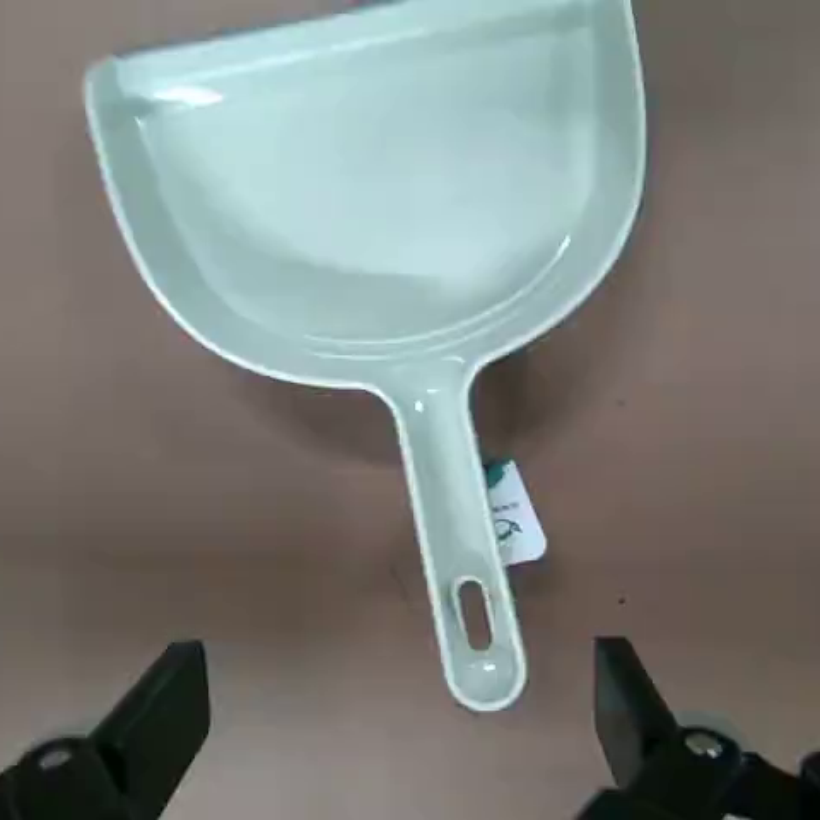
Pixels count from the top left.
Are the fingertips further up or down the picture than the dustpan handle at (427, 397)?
Down
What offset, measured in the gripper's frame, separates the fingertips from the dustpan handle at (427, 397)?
Right: 0.00 m / up: 0.05 m / forward: 0.11 m
